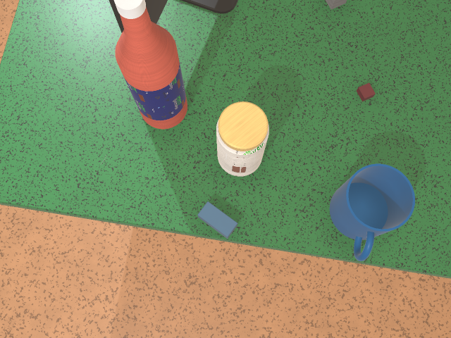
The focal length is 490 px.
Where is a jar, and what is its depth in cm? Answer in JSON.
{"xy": [242, 138], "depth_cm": 62.4}
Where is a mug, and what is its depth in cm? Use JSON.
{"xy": [372, 205], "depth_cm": 74.7}
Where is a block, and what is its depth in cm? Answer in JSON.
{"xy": [366, 91], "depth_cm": 78.2}
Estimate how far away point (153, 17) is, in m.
0.71
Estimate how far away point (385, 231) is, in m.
0.64
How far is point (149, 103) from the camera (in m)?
0.68
